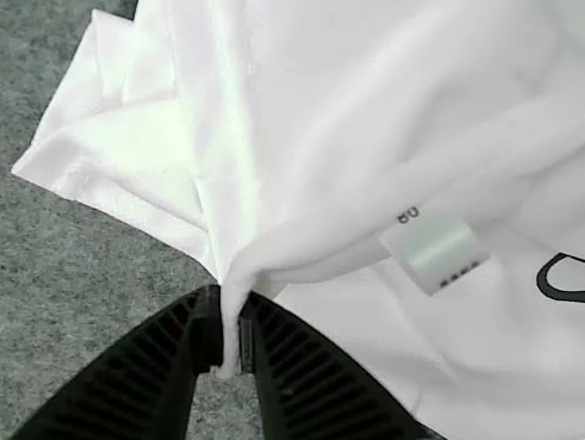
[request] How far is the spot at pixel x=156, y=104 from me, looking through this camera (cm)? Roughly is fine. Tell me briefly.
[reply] In this image, the depth of the spot at pixel x=156, y=104 is roughly 14 centimetres.
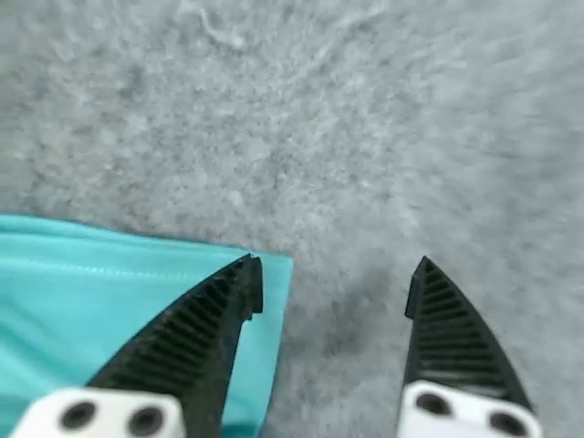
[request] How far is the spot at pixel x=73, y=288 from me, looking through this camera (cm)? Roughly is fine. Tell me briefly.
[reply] In this image, the depth of the spot at pixel x=73, y=288 is roughly 14 centimetres.
